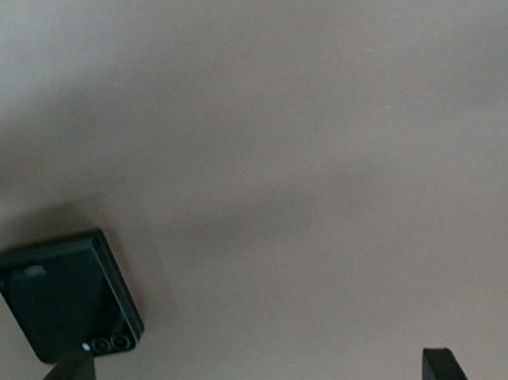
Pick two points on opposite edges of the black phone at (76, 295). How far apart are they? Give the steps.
Physical size ≈ 7.2 cm
Edges: (17, 322), (121, 276)
Size in the image = √((121 - 17)² + (322 - 276)²) = 114 px
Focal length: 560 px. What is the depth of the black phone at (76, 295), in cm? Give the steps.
Depth = focal length × physical size / size in the image = 560 × 7.2 / 114 = 35.4 cm
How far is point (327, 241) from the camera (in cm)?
33.4
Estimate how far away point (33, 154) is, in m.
0.319
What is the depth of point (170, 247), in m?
0.341
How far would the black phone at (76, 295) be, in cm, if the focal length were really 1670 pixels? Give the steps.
Depth = focal length × physical size / size in the image = 1670 × 7.2 / 114 = 105.5 cm
